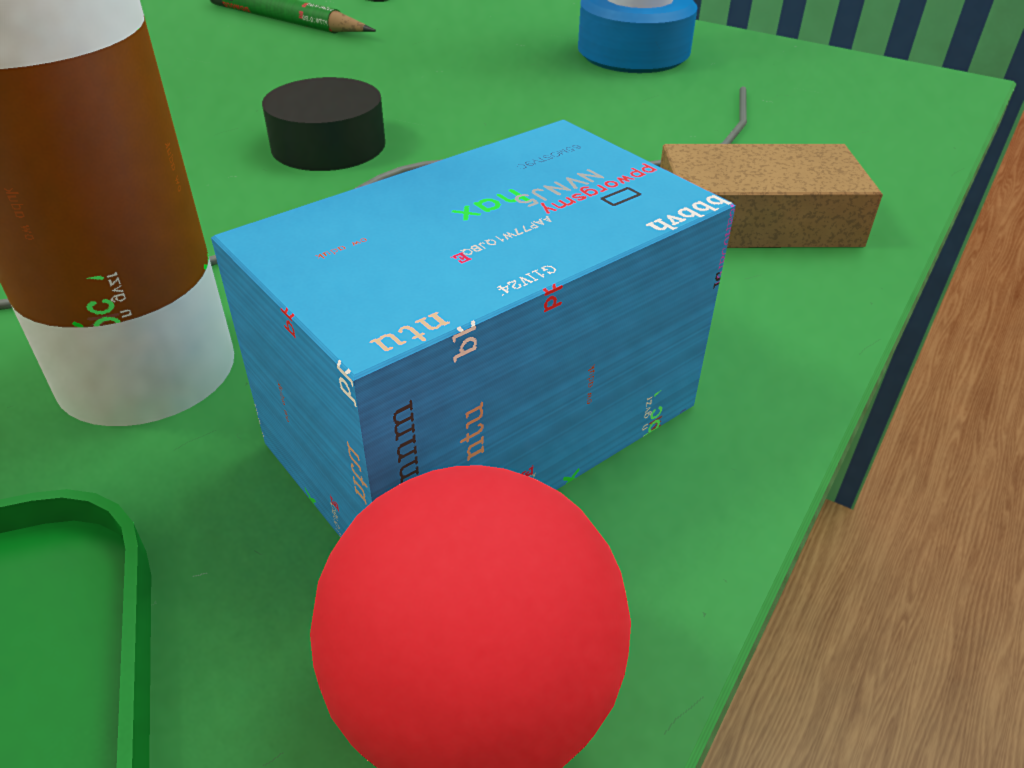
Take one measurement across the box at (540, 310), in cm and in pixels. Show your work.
Physical span ≈ 14.4 cm
Edges: (255, 405), (725, 249)
Span in pixels = sqrt((725 - 255)^2 + (405 - 249)^2) = 495 px
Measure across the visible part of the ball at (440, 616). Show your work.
Physical span ≈ 6.2 cm
Edges: (313, 616), (629, 616)
Span in pixels = 629 - 313 = 316 px
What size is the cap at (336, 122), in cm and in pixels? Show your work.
Physical span ≈ 5.6 cm
Edges: (267, 130), (382, 117)
Span in pixels = sqrt((382 - 267)^2 + (130 - 117)^2) = 116 px
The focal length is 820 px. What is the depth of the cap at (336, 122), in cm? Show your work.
Distance = focal length * physical span / span in pixels = 820 * 5.6 / 116 = 39.6 cm
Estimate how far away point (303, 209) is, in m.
0.222
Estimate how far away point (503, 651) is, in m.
0.143
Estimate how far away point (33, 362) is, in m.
0.292
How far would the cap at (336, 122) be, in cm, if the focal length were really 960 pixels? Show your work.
Distance = focal length * physical span / span in pixels = 960 * 5.6 / 116 = 46.3 cm
